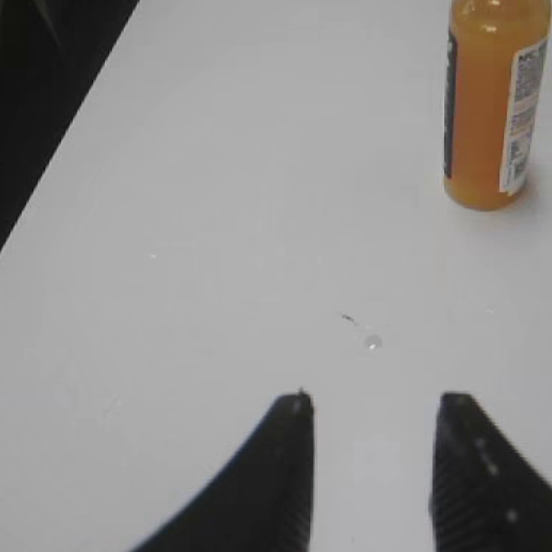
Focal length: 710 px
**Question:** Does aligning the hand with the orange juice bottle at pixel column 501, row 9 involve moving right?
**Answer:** Yep

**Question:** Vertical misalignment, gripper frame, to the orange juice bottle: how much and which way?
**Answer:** Roughly 6.3 centimeters up.

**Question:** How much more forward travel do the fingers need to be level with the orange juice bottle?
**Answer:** That'd be 26.2 centimeters.

